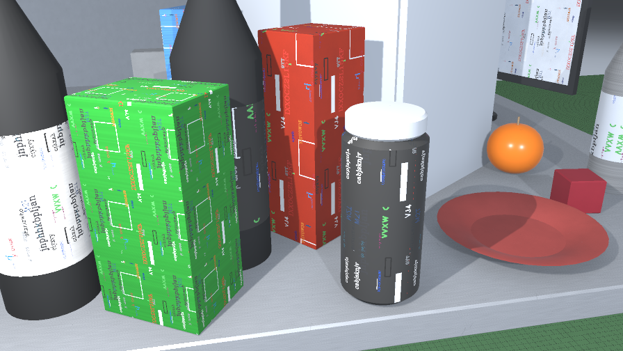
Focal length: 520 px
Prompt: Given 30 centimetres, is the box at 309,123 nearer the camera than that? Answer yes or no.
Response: No

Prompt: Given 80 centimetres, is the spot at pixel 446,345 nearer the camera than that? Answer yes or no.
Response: No

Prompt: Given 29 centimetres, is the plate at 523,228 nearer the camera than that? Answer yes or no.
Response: No

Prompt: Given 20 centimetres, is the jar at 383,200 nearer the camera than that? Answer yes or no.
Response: No

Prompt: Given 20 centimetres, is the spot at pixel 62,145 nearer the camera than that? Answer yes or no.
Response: No

